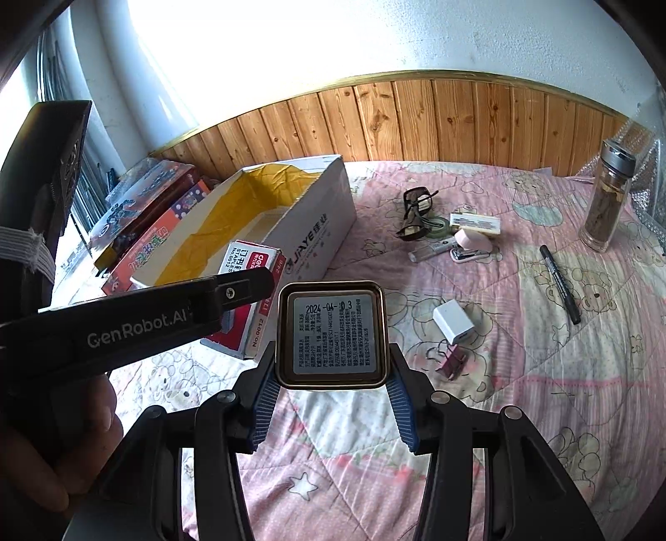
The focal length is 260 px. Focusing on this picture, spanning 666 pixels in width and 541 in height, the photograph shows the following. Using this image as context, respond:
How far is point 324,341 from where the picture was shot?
0.339 ft

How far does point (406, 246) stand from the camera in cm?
38.5

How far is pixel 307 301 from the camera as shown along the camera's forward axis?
0.361ft

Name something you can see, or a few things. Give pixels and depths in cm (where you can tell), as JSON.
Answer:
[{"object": "small dark clip", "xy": [451, 361], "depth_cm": 23.9}, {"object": "metal cap", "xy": [618, 159]}, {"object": "flat white packet", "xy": [474, 222], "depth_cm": 33.5}, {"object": "black marker pen", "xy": [559, 283]}, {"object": "pink stapler", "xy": [472, 245], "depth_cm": 33.0}, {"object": "white plug adapter", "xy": [454, 323], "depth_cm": 26.2}]

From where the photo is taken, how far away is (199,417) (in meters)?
0.062

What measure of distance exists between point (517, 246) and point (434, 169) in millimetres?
321

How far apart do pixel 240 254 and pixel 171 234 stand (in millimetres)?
282

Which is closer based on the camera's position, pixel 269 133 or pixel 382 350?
pixel 382 350

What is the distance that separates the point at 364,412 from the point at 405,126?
1.958ft

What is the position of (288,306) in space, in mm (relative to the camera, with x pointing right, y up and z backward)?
(-19, -10, -110)

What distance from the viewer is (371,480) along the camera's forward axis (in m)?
0.175

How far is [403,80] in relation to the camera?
42.3 centimetres

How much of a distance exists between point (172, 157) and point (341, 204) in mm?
822

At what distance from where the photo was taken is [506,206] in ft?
1.225

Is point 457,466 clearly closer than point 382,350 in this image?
Yes

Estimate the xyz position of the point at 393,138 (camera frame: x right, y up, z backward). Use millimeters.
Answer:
(153, 356, -546)

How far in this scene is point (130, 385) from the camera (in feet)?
0.983

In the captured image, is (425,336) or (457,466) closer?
(457,466)
